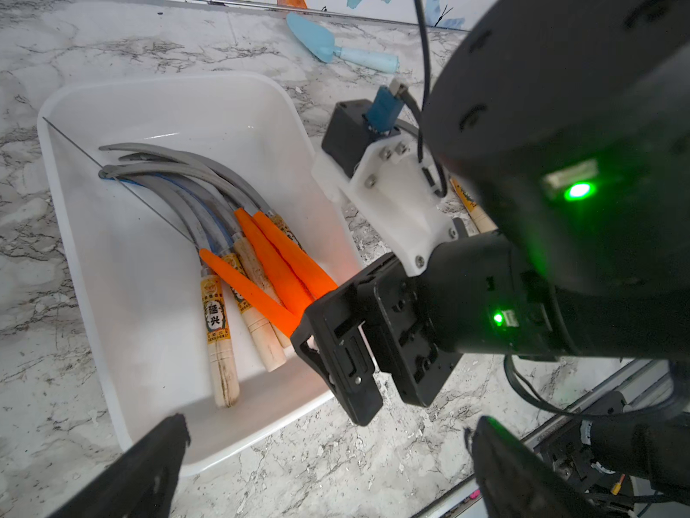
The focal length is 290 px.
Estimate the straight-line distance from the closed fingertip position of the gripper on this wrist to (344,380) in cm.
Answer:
4.2

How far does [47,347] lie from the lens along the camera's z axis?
0.817 feet

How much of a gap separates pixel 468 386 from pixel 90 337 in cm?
43.2

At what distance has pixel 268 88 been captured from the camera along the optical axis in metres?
0.35

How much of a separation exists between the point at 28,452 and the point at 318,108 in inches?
19.79

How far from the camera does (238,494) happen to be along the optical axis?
0.27 metres

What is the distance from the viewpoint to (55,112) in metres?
0.25

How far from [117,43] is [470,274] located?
0.51 meters

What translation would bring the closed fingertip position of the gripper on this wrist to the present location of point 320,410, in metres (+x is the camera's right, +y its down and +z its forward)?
(-0.021, 0.110, 0.233)

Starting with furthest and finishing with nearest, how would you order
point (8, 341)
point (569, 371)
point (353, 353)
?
point (569, 371) > point (8, 341) > point (353, 353)

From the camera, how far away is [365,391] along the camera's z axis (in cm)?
14.2

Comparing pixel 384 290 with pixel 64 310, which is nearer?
pixel 384 290

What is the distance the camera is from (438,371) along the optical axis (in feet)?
0.49

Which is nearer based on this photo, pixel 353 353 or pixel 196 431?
pixel 353 353

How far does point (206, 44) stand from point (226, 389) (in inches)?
17.91

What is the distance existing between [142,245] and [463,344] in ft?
1.08

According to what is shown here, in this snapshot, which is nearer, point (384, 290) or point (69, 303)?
point (384, 290)

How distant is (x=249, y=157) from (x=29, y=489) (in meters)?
0.38

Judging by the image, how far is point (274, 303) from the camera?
11.93 inches

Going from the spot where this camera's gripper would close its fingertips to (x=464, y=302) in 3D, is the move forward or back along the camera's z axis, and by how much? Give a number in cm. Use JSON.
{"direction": "forward", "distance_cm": 3.9}

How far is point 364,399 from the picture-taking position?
14.1 cm

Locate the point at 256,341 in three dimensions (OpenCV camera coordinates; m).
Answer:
(-0.096, 0.083, 0.303)

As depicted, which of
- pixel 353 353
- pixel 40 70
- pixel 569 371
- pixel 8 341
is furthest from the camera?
pixel 569 371

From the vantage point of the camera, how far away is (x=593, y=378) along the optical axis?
503 mm

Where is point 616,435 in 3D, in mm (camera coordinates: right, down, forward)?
(352, 216, 403)

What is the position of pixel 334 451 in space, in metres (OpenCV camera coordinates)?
(-0.013, 0.201, 0.320)

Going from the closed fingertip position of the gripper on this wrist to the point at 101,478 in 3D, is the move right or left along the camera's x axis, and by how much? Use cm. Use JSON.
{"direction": "left", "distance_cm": 4.9}
